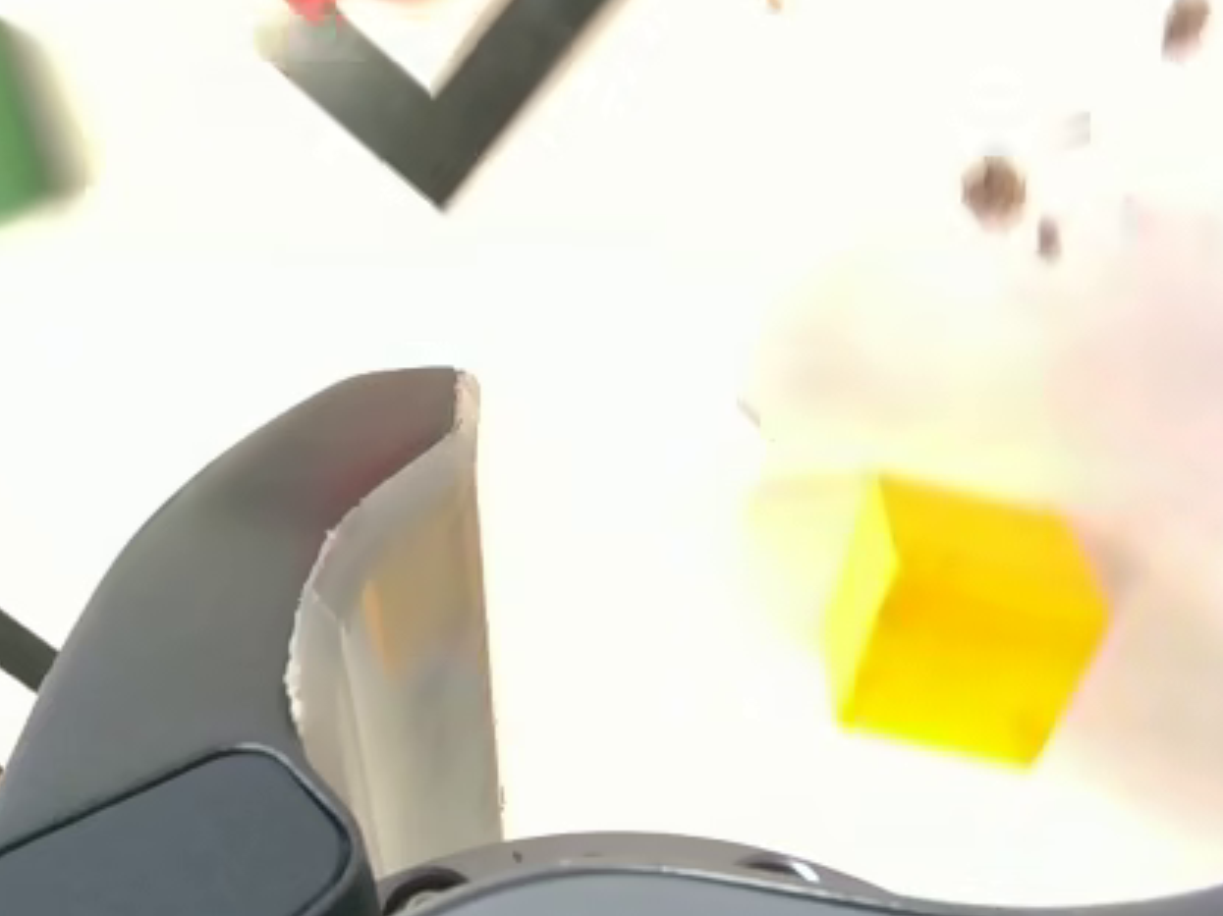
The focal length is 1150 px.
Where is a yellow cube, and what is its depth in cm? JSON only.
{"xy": [965, 619], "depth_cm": 21.8}
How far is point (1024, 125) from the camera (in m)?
0.21
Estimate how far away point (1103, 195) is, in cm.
21.5
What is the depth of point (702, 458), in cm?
25.6
